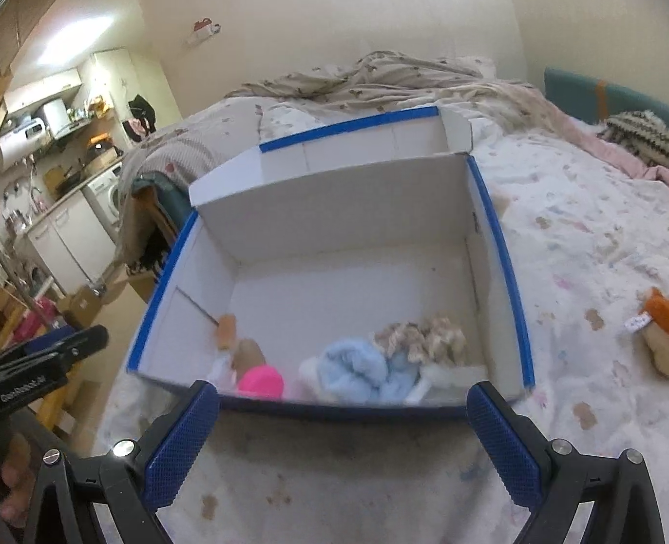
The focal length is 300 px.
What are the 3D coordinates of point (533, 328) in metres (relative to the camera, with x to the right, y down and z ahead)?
(0.206, 0.055, 0.258)

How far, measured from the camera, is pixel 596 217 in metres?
0.357

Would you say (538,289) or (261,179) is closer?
(538,289)

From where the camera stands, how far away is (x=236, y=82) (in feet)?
4.652

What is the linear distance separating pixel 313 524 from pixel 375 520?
52mm

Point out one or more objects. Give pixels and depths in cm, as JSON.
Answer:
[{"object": "pink ball", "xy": [260, 383], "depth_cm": 27.4}, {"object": "white box", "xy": [348, 215], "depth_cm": 34.5}, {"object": "light-blue fluffy roll", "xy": [357, 366], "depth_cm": 24.0}]

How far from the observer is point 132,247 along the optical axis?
2.314 feet

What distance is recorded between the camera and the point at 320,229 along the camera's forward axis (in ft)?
1.209

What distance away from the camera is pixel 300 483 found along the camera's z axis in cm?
21.3

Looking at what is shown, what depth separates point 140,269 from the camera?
31.54 inches

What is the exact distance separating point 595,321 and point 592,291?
0.154 ft

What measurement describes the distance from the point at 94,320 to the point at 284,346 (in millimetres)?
2123

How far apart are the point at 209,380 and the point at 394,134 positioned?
46.9cm

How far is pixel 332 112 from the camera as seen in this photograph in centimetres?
124.7

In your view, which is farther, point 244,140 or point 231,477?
point 244,140

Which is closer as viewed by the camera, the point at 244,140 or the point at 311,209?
the point at 311,209

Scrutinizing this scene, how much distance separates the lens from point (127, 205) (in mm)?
635

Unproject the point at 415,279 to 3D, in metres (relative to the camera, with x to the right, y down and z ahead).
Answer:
(0.092, 0.007, 0.332)
